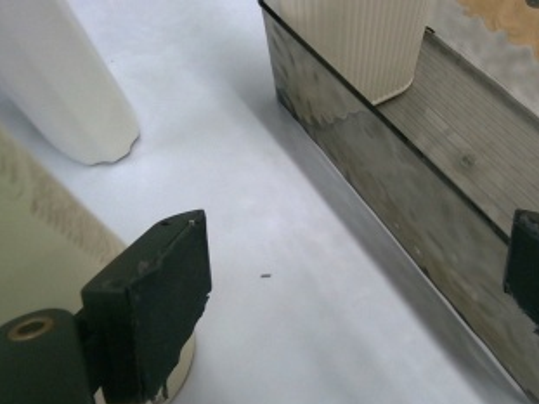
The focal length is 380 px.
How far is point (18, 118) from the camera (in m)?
0.274
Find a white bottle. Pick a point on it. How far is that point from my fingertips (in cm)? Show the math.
Where the fingertips would meet: pixel (354, 229), depth: about 11.2 cm
White bottle: pixel (23, 37), depth: about 17.9 cm
Forward = object depth - fingertip depth = 17.9 - 11.2 = 6.7 cm
Right of the fingertips: about -15.3 cm
Down from the fingertips: about -8.8 cm
Distance = sqrt(forward^2 + right^2 + down^2) = sqrt(6.7^2 + (-15.3)^2 + (-8.8)^2) = 18.9 cm
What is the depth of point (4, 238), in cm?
7.5
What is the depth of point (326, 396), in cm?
18.1
